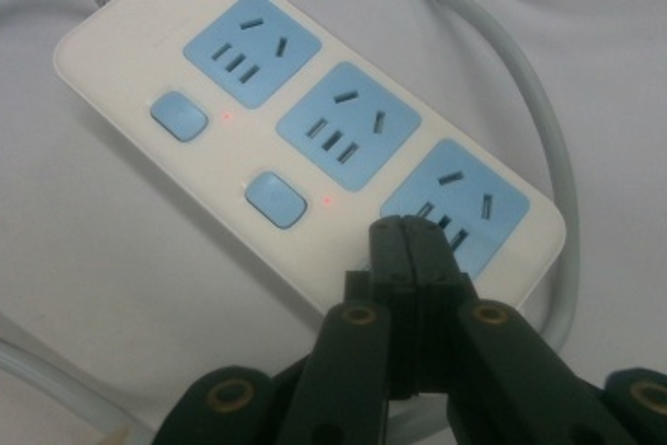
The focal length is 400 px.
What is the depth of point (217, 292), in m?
0.140
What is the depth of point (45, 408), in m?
0.129
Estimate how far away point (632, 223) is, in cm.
15.3
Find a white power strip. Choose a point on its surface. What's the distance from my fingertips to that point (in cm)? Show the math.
Where the fingertips would meet: at (398, 245), depth ≈ 11.2 cm
White power strip: at (299, 154), depth ≈ 12.3 cm
Ahead = object depth - fingertip depth = 12.3 - 11.2 = 1.1 cm
Right of the fingertips ≈ -2.9 cm
Down from the fingertips ≈ -2.7 cm
Straight-line distance = √(ahead² + right² + down²) = √(1.1² + (-2.9)² + (-2.7)²) = 4.1 cm
